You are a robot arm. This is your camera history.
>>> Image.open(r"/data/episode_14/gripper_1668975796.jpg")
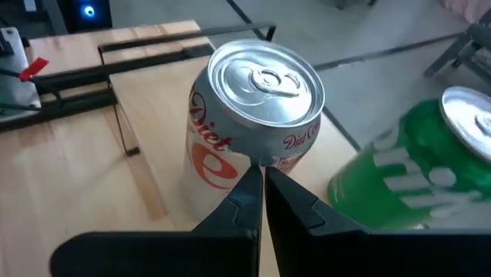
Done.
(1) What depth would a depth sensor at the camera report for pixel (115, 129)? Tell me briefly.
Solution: About 0.376 m.
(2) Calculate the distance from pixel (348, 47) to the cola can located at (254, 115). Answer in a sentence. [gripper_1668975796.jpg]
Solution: The distance is about 2.525 m.
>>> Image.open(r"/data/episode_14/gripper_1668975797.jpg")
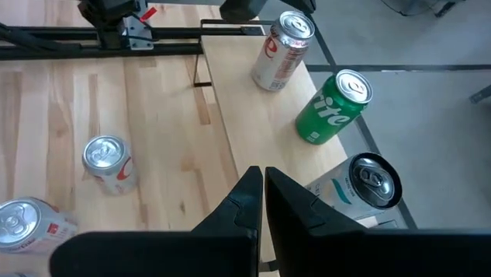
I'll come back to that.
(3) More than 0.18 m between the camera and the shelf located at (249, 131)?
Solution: Yes.
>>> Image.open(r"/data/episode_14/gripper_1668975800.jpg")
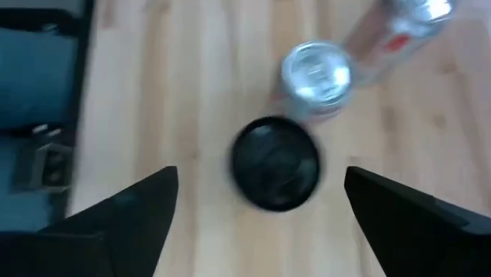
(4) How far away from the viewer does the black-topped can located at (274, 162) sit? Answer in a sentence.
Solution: The camera is 0.140 m from the black-topped can located at (274, 162).
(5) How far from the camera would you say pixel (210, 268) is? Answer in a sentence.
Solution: Its depth is about 0.269 m.
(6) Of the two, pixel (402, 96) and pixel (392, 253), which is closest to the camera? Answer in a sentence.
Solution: Pixel (392, 253) is closest.
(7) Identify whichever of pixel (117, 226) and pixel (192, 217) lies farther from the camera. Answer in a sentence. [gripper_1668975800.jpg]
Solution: Pixel (192, 217) is farther.
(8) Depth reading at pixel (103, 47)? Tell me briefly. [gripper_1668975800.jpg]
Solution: 0.313 m, roughly.
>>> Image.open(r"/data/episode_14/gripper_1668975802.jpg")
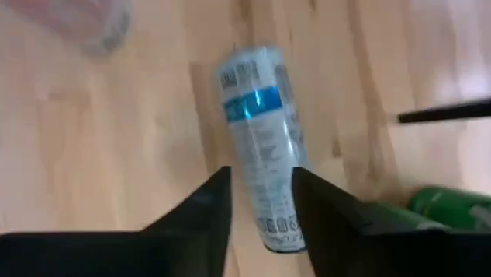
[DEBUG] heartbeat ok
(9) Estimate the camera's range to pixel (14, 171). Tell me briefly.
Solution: 0.205 m.
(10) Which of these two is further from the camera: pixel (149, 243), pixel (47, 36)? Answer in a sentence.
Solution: Pixel (47, 36) sits farther back.
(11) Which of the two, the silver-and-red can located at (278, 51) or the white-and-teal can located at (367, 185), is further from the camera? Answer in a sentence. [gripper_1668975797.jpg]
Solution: My answer is the silver-and-red can.
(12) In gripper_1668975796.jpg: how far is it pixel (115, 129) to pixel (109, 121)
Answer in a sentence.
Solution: It's about 0.018 m.
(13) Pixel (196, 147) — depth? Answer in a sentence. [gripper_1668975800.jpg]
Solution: That's 0.294 m.
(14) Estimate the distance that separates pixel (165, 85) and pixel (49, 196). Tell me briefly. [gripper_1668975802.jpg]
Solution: Estimated: 0.134 m.
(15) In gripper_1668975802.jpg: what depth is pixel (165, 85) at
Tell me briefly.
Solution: 0.220 m or so.
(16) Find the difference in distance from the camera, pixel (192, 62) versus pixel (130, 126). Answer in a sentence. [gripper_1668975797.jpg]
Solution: Pixel (192, 62) is farther by 0.113 m.
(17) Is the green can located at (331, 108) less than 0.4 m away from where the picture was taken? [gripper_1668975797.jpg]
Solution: Yes.
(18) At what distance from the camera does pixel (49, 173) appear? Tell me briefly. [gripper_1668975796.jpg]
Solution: Maybe 0.319 m.
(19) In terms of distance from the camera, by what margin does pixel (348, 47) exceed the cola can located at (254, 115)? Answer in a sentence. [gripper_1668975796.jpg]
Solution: The gap is 2.190 m.
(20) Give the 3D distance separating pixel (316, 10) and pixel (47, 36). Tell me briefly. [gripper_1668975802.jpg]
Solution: Approximately 0.237 m.
